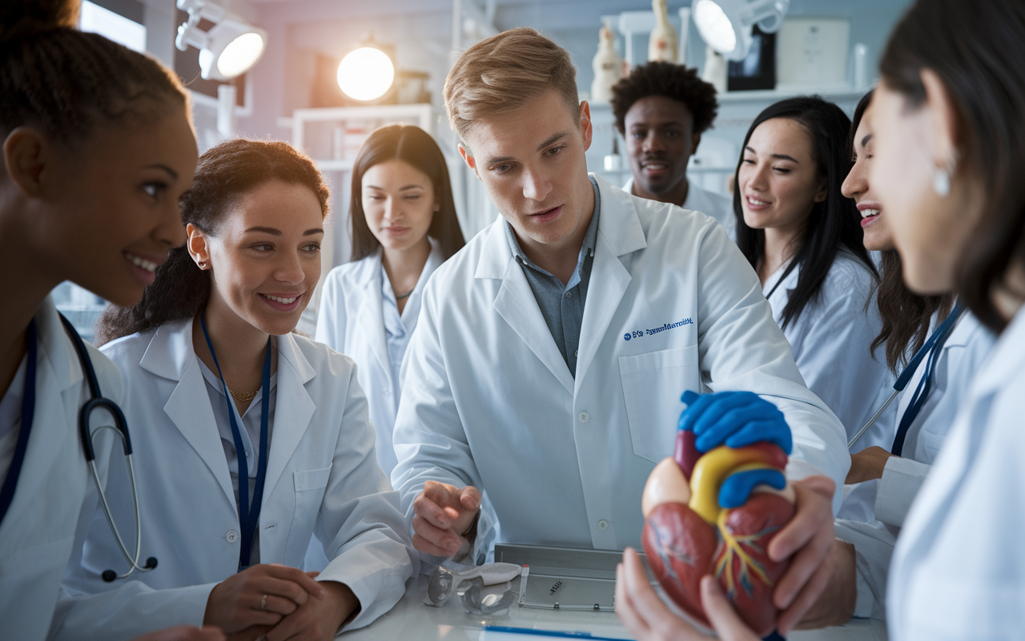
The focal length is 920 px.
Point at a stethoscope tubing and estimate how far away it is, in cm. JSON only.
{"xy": [91, 454], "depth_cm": 87.1}
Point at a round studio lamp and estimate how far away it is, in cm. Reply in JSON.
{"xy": [231, 50], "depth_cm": 191.3}
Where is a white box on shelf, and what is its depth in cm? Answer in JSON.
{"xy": [812, 52], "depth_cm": 273.1}
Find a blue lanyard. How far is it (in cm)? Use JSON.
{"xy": [240, 453], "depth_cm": 108.4}
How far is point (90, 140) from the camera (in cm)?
76.8
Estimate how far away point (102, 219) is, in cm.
77.5
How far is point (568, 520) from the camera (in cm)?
119.1
